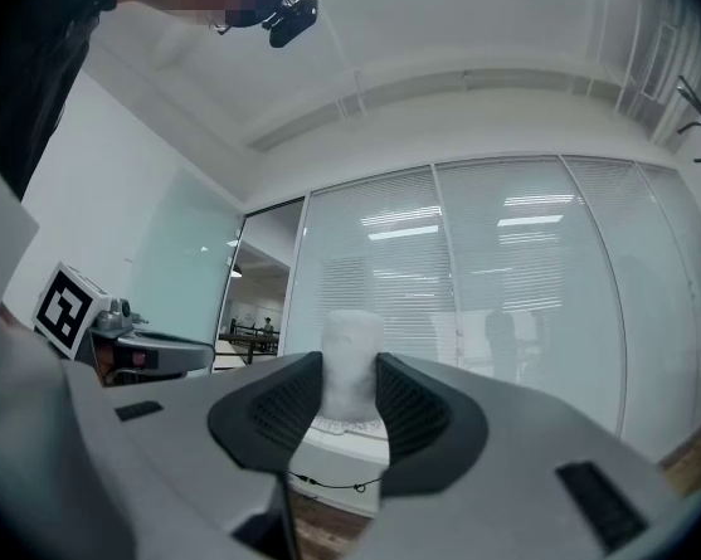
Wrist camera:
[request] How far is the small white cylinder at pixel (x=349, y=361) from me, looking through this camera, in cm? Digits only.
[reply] 11.1
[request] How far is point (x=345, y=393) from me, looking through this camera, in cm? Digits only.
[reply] 11.0
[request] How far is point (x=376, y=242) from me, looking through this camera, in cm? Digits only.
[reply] 118.5
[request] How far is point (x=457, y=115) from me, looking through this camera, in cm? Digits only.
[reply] 122.7
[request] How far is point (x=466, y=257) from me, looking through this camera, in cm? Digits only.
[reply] 93.9
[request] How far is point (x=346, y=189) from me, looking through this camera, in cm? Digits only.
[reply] 142.7
